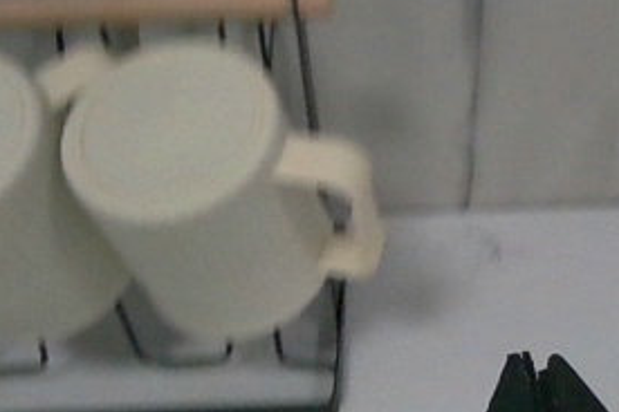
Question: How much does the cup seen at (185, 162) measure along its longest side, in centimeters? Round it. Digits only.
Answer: 12

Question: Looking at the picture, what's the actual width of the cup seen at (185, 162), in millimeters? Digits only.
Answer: 73

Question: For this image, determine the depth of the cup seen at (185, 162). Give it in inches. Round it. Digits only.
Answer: 11

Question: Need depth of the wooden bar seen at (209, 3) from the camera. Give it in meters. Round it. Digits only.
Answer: 0.35

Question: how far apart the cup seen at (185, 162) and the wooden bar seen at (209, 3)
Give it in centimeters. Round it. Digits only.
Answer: 9

